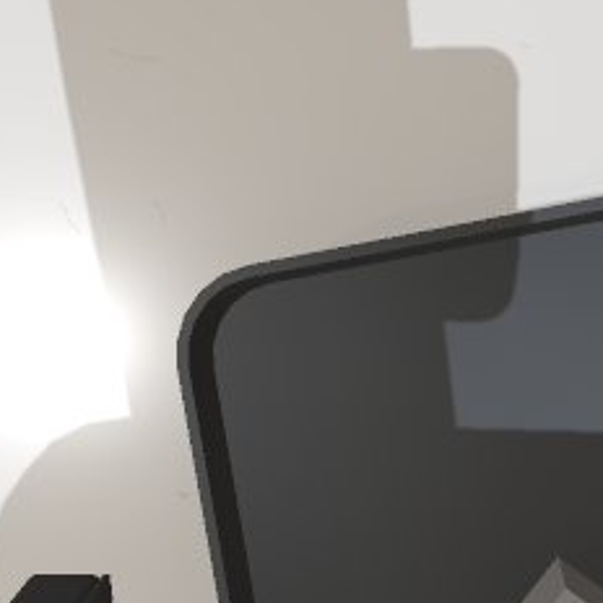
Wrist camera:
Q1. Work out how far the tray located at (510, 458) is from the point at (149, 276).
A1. around 0.084 meters

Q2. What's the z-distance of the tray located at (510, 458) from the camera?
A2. around 0.164 meters

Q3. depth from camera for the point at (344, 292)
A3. around 0.174 meters

